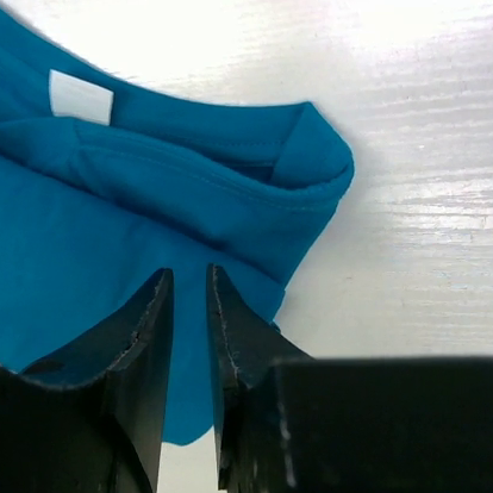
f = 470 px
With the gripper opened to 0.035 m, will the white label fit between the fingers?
Yes
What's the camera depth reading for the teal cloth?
0.180 m
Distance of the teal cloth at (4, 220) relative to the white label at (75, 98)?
0.055 m
